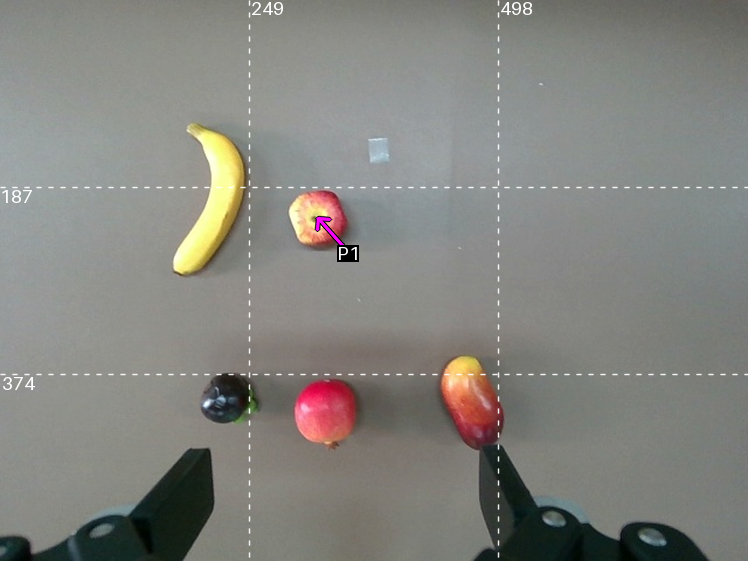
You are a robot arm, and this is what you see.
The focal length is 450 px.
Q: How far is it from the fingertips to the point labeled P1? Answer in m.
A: 0.389
